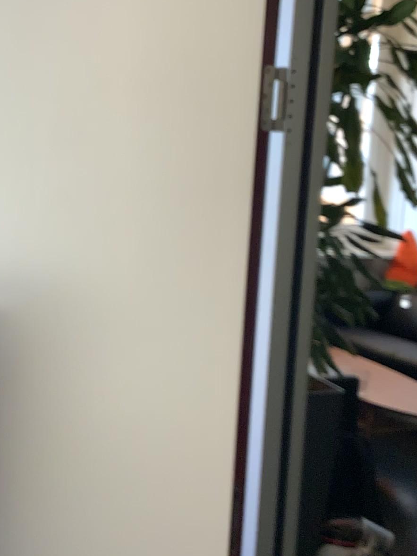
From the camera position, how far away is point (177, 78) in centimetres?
151

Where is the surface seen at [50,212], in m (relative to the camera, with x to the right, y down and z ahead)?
(-0.37, -0.15, 1.77)

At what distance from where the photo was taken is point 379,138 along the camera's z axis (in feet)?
7.62

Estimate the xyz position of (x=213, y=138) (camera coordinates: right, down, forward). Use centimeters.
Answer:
(1, -27, 146)

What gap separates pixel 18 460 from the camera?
1.90 metres

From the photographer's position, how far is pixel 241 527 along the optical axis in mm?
1549

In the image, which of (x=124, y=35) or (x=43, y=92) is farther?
(x=43, y=92)

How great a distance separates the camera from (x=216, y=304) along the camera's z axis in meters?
1.48

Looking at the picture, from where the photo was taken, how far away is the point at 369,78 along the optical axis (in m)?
2.23

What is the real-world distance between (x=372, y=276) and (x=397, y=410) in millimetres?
1533

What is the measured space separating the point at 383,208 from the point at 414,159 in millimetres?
191

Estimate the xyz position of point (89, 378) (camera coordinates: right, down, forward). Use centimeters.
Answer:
(-27, 23, 172)

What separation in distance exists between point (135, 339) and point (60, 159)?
46 centimetres

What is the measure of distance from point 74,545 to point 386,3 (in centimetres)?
177

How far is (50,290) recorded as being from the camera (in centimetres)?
179

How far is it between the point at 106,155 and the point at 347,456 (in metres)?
1.64

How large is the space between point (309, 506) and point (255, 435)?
3.76 ft

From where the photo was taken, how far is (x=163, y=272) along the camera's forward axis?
156cm

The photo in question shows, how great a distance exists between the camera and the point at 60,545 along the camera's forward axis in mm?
1815
